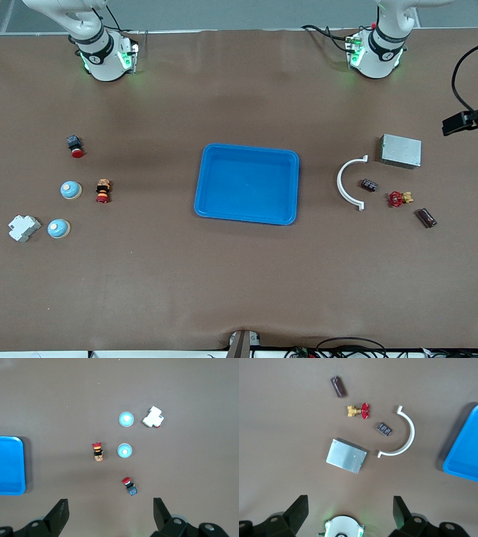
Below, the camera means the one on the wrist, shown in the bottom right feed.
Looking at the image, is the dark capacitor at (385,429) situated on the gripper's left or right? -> Right.
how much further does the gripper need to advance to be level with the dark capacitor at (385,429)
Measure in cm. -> 34.4 cm.
